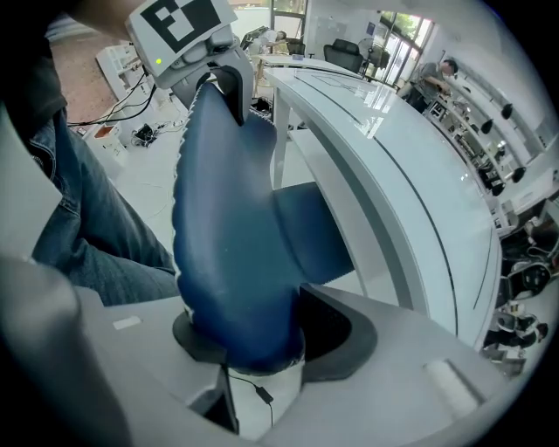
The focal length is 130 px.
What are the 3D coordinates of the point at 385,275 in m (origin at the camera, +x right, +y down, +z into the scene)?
(0.268, 0.139, 0.258)

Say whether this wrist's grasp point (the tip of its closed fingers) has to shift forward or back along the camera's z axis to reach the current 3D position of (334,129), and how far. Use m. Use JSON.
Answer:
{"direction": "forward", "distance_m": 0.022}

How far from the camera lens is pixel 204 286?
0.213ft

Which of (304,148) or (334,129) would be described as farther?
(304,148)

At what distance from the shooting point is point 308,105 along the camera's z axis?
0.154m

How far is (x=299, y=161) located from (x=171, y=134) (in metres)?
1.806

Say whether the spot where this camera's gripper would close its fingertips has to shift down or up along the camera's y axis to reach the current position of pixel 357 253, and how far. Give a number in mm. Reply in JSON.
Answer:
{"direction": "down", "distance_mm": 28}

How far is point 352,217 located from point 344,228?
40 mm

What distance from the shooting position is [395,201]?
0.091 meters

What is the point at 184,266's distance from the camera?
6.6 cm

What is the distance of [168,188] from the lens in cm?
103.3

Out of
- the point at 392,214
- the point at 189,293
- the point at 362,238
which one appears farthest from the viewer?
the point at 362,238

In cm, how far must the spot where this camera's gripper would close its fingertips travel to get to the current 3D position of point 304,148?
42.4

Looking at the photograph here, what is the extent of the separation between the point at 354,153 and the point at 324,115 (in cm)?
7.3

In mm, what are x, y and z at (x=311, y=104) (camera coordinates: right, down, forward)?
(49, -166, 151)

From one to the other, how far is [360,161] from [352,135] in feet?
0.137

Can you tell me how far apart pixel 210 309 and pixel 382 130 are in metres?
0.271

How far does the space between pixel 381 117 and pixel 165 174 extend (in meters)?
1.676

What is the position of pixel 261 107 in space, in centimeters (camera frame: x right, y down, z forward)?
(-21.2, -149.1, 144.1)

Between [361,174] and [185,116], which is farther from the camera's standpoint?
[185,116]

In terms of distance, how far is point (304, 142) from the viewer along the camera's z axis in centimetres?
41.6

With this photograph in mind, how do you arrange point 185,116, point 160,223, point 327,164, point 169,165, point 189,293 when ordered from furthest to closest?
point 185,116 > point 169,165 > point 160,223 > point 327,164 > point 189,293

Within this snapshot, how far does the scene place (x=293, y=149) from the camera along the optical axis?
48.15 inches

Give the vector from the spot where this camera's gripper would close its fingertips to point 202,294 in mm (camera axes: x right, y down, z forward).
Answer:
(-37, -9, -42)

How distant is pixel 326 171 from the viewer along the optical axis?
36.7 cm

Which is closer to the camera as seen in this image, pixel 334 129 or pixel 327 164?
pixel 334 129

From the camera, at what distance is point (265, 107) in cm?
144.9
